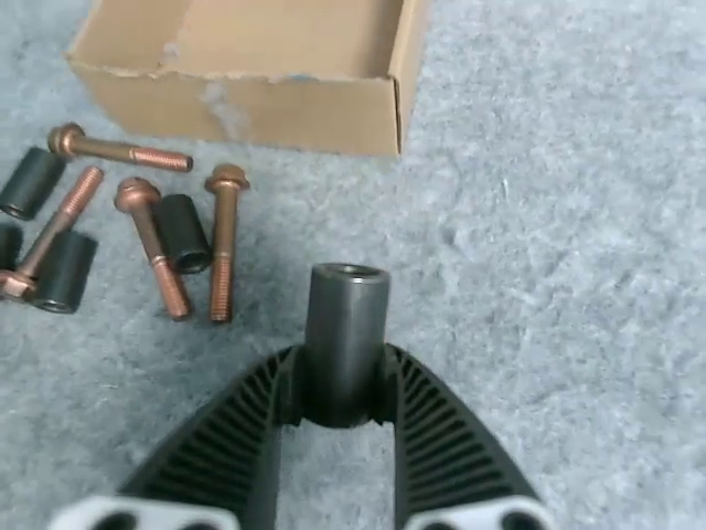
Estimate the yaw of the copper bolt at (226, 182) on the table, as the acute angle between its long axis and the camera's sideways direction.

about 88 degrees

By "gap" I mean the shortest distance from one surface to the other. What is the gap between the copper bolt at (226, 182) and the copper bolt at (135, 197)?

about 0.9 centimeters

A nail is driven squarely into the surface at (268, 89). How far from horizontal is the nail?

about 0 degrees

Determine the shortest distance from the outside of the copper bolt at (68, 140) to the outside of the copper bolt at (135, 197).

about 1.4 centimeters

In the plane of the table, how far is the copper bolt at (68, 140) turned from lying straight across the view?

about 14 degrees

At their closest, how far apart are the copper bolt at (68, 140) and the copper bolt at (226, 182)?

about 1.9 centimeters

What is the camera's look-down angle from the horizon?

about 64 degrees

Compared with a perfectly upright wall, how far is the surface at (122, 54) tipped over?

about 1 degree

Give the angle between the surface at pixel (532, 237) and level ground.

about 0 degrees

